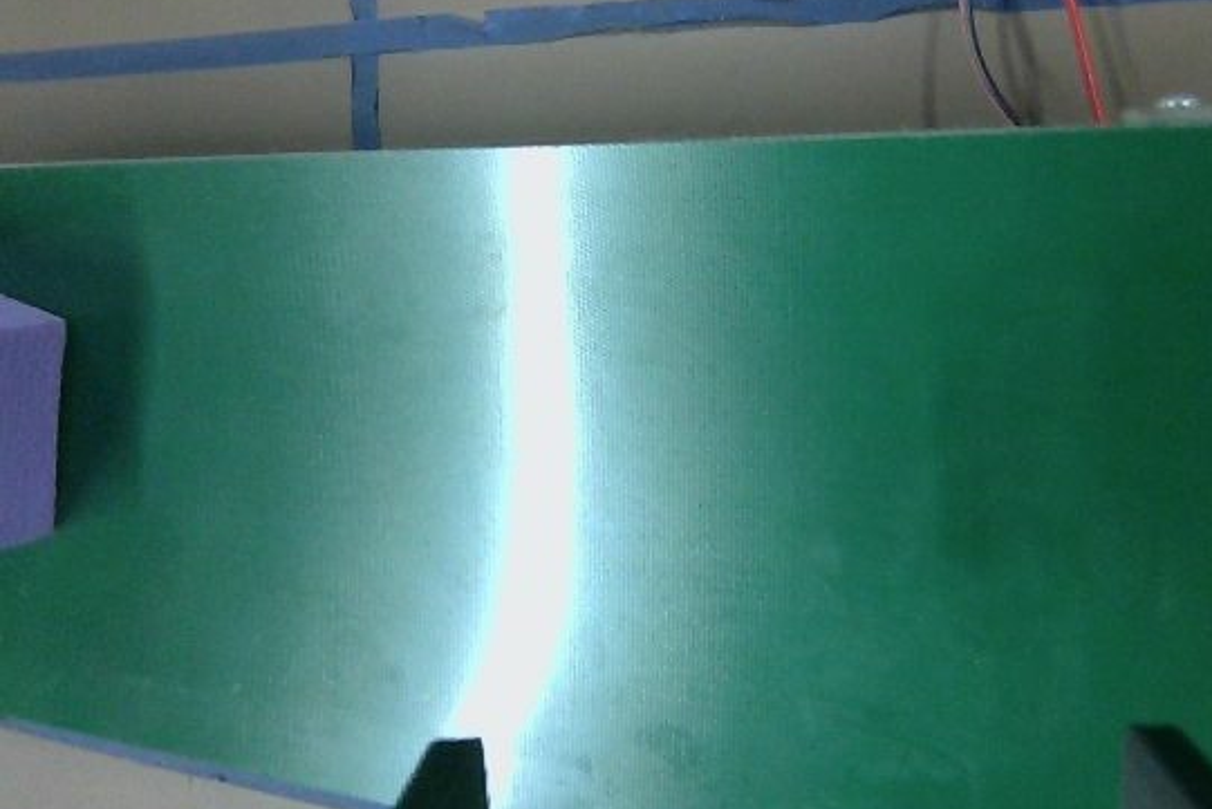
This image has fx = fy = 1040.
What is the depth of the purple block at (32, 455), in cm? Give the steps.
Real size: about 6.1 cm
Endpoints: (32, 308), (32, 538)
Size in pixels = 538 - 308 = 230 px
Distance from the camera = focal length * real size / size in pixels = 1040 * 6.1 / 230 = 27.6 cm
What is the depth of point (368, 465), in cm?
23.9
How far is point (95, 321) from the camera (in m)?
0.264
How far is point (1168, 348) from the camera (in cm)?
17.7
